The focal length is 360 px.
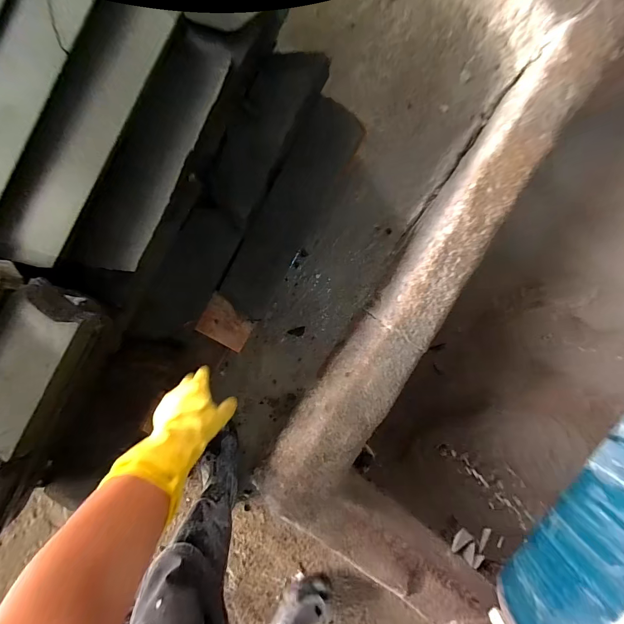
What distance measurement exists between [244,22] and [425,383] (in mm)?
838

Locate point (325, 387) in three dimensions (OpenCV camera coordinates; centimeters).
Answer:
(3.2, 17.8, 85.3)

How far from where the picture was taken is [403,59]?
0.793 metres

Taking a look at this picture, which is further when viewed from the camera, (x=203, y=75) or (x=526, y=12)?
(x=526, y=12)

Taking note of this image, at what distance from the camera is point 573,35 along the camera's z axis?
2.210 ft

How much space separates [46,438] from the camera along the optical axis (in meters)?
0.659

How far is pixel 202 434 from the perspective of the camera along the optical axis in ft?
1.681

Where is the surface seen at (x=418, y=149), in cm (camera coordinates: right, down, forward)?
(24.4, -37.3, 83.3)

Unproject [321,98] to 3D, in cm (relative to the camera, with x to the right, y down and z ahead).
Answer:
(1.8, -41.0, 69.6)

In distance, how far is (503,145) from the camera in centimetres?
71.8

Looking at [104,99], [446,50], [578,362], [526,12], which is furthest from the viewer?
[578,362]

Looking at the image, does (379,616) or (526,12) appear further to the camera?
(379,616)

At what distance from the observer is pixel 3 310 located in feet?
1.865

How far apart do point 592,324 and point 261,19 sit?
971 mm

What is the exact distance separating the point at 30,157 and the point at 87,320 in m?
0.277

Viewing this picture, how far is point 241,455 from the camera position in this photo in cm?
94.5

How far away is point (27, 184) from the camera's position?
593mm

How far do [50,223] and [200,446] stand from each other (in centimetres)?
45.4

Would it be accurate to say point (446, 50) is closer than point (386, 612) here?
Yes

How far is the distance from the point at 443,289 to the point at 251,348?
1.563ft

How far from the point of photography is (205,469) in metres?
0.891

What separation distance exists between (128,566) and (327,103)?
2.499ft

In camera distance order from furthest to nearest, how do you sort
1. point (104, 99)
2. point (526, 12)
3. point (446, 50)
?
point (446, 50)
point (526, 12)
point (104, 99)
